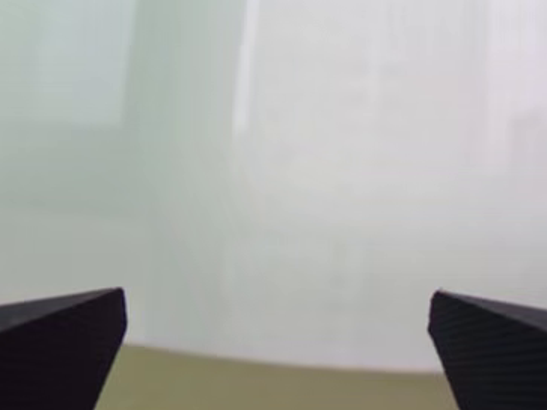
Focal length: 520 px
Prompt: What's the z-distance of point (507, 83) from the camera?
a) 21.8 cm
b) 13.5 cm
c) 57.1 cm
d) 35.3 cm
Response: c) 57.1 cm

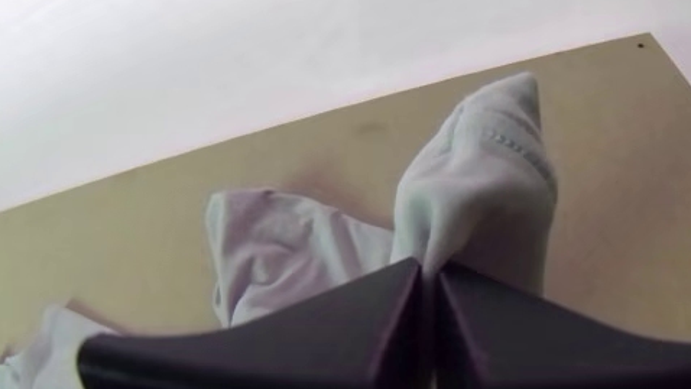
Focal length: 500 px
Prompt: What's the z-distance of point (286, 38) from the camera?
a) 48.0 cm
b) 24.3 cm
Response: a) 48.0 cm

